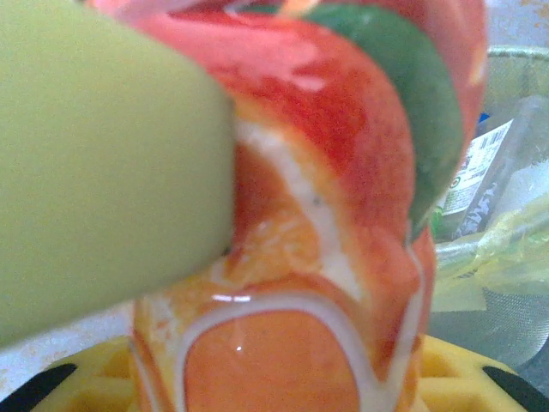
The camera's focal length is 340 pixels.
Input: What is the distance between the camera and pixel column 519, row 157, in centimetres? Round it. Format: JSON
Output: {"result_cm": 25}
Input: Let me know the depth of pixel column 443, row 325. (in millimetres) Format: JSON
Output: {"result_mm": 265}
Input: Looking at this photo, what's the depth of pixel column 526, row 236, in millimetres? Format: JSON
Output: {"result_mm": 180}
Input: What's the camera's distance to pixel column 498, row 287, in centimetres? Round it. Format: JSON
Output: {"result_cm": 20}
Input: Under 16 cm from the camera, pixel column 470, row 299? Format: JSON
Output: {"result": false}
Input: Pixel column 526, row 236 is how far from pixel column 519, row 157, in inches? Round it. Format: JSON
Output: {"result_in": 4}
